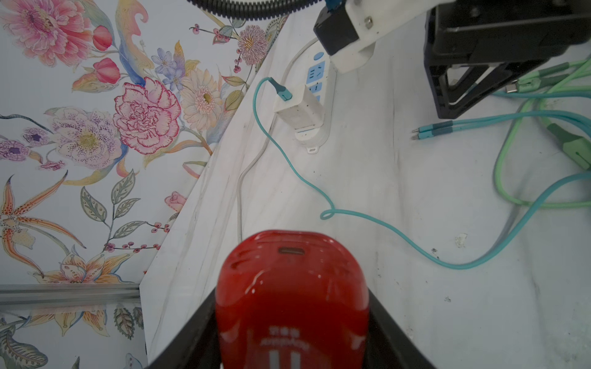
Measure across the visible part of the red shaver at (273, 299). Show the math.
Actual size ≈ 5.1 cm
Edge pixels: (216, 299), (369, 299)
Apparent size = 369 − 216 = 153 px
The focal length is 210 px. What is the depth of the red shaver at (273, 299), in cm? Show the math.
Depth = focal length × actual size ÷ apparent size = 210 × 5.1 ÷ 153 = 7.0 cm
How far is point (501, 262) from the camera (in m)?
0.17
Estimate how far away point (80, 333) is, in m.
0.46
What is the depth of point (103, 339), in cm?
47.5
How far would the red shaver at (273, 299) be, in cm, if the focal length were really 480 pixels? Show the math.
Depth = focal length × actual size ÷ apparent size = 480 × 5.1 ÷ 153 = 16.0 cm
